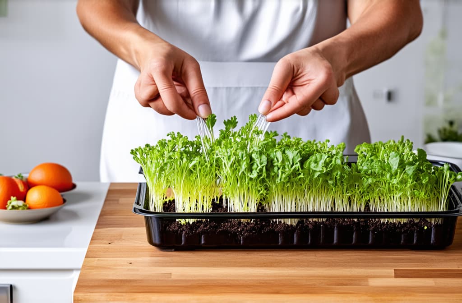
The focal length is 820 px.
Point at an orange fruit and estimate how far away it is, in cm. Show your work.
Location: (51, 176)
Endpoints: (29, 173), (71, 179)
Size in pixels = sqrt((71 - 29)**2 + (179 - 173)**2) = 42 px
Physical size ~ 7.0 cm
Depth = focal length * physical size / size in pixels = 820 * 7.0 / 42 = 136.7 cm
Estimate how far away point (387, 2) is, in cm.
143.0
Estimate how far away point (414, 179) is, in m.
1.101
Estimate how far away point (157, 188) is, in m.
1.129
